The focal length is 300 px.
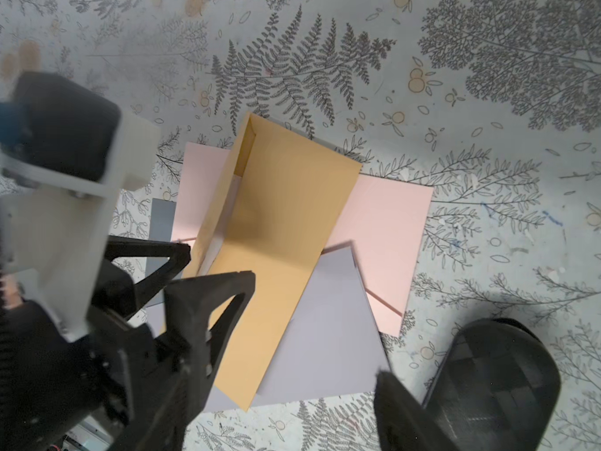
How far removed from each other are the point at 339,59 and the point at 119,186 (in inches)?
7.61

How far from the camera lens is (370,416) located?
9.86 inches

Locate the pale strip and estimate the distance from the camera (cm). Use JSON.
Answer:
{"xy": [218, 236], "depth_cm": 26.1}

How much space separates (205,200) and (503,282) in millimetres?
246

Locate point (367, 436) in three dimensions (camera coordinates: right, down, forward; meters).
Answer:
(0.054, 0.163, 0.252)

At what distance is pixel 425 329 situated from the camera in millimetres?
235

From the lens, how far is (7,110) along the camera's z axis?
9.2 cm

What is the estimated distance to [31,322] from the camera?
0.381 ft

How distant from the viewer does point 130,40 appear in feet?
0.947

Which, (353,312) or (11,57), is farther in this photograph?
(11,57)

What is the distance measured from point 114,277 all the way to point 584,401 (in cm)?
30.0

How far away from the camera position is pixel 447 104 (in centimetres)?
22.0

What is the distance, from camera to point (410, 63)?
22.4 cm

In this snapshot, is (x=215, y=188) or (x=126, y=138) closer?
(x=126, y=138)

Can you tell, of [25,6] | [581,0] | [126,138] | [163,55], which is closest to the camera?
[126,138]

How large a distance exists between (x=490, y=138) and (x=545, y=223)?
0.064 metres

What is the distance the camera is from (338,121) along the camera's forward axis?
9.46 inches

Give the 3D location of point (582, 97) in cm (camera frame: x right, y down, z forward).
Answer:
(17.9, -7.6, 19.9)
